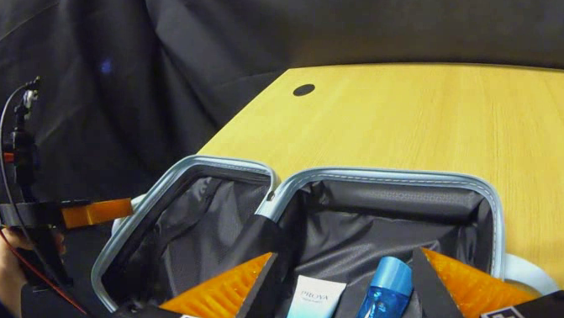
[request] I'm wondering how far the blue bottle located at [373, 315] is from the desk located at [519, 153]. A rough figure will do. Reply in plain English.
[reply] That's roughly 317 mm.
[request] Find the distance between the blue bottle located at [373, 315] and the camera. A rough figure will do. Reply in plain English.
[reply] It's about 202 mm away.
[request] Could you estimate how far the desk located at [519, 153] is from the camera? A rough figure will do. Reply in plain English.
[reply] 272 mm, roughly.
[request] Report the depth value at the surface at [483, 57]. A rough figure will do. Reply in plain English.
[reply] Estimated at 427 mm.
